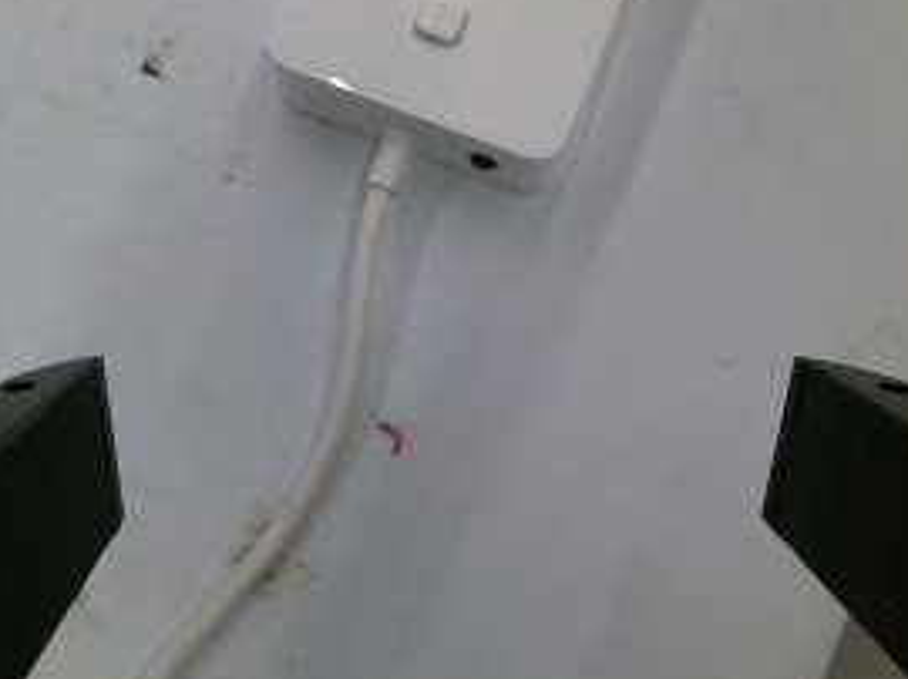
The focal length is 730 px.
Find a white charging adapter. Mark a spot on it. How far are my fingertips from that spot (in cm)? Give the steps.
Where the fingertips would meet: pixel (439, 428), depth ≈ 11.4 cm
White charging adapter: pixel (452, 58), depth ≈ 19.4 cm
Ahead = object depth − fingertip depth = 19.4 − 11.4 = 8.0 cm
Right of the fingertips ≈ 1.0 cm
Down from the fingertips ≈ -9.3 cm
Total distance = √(ahead² + right² + down²) = √(8.0² + 1.0² + (-9.3)²) = 12.3 cm
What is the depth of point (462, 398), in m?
0.220
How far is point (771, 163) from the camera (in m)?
0.218
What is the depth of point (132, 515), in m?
0.223
